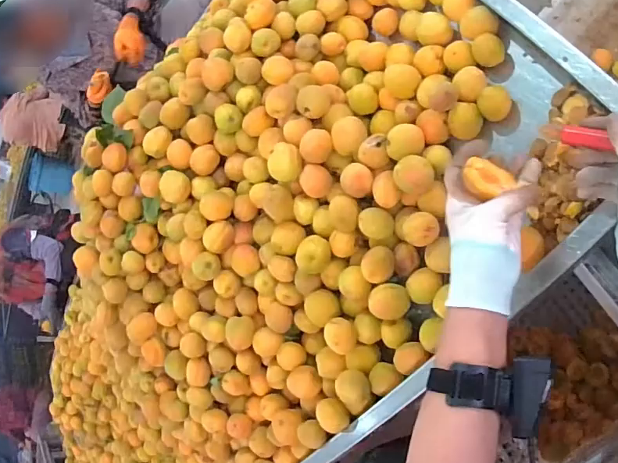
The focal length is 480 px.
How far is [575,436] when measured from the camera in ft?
2.303

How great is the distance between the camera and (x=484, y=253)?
373mm

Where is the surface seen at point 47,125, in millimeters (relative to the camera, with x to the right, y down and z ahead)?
(-1683, -617, 2635)

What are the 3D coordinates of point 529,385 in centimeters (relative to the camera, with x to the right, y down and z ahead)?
(16.9, 12.6, 33.9)

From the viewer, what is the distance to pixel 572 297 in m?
0.775

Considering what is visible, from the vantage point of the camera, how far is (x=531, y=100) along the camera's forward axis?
1.660ft

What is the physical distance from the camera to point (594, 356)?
71.8cm

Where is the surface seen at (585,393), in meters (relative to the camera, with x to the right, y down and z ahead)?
(0.470, 0.296, 0.708)

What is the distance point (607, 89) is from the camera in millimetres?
398

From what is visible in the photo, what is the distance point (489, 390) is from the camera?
1.150ft

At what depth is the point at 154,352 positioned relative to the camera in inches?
29.48

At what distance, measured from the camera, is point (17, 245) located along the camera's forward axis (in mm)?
1721

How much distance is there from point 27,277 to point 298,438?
1597 mm

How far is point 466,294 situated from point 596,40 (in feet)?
2.436
